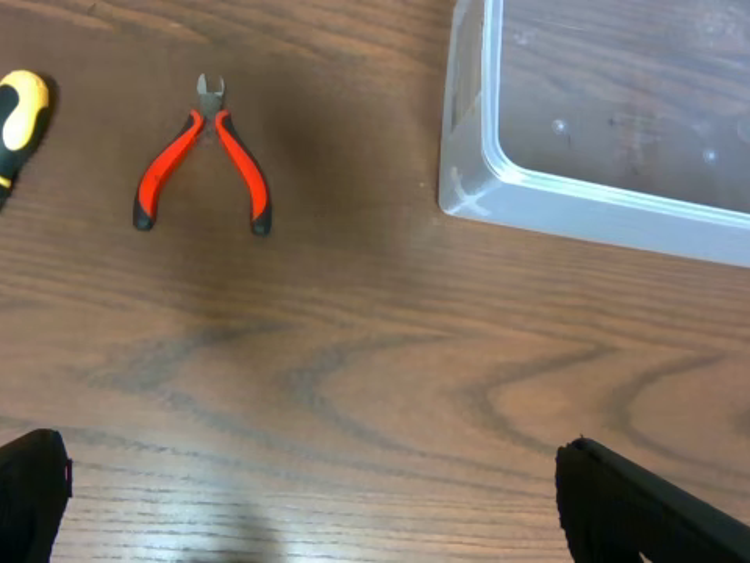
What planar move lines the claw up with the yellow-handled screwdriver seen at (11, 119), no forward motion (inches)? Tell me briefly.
Approximately 6.7 in to the left and 1.2 in up.
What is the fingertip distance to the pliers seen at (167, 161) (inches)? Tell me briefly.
approx 10.0 in
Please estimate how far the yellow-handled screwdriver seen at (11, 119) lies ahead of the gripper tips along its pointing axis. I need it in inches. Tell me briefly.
Looks like 8.6 in.
